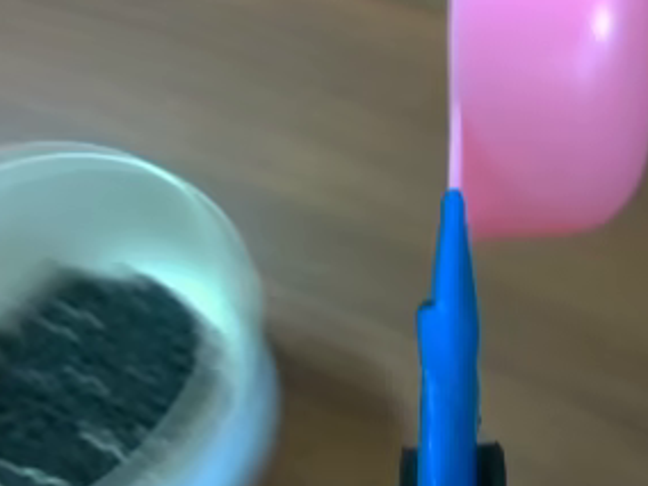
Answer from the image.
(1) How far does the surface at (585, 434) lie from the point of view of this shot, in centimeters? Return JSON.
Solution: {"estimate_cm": 34.3}
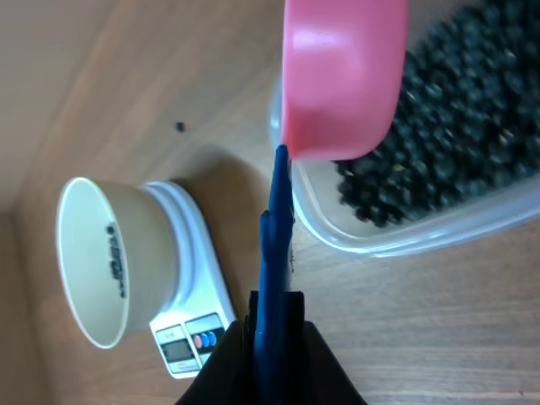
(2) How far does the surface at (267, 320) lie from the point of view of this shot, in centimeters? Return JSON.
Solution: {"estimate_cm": 8.1}
